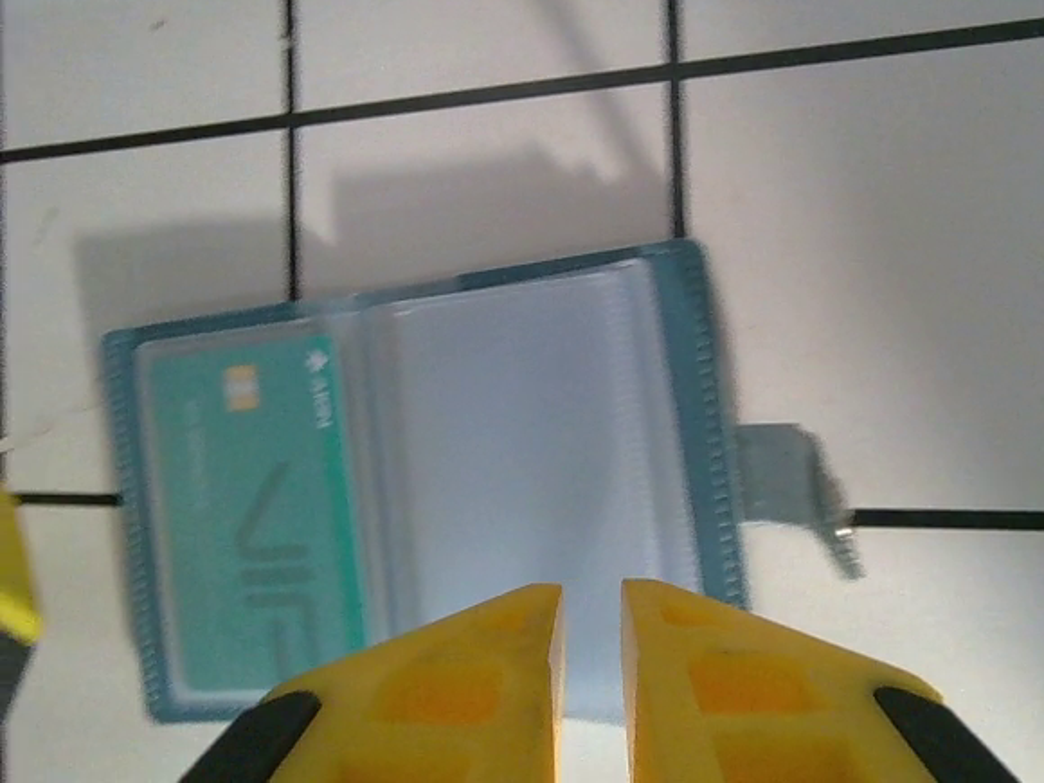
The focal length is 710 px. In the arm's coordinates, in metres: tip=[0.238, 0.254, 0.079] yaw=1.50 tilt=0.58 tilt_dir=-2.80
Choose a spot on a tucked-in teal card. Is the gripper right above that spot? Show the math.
Tucked-in teal card: at (254, 515)
Spot straight below the gripper: (666, 529)
Gap right in the image ≈ -0.101 m
Gap up in the image ≈ 0.002 m
Image right, in the arm's axes = (cos(yaw), sin(yaw)) = (cos(1.50), sin(1.50)) = (0.071, 0.997)
Image up, in the arm's axes = (-sin(yaw), cos(yaw)) = (-0.997, 0.071)
Move = gap right × image right + gap up × image up = -0.101 × (0.071, 0.997) + 0.002 × (-0.997, 0.071) = (-0.009, -0.101) m
Target = tip + move = (0.238, 0.254) + (-0.009, -0.101) = (0.229, 0.153) m
Distance to move = √((-0.009)² + (-0.101)²) = 0.101 m
Lined up (within 0.02 m)? 0.101 ≥ 0.02, so no
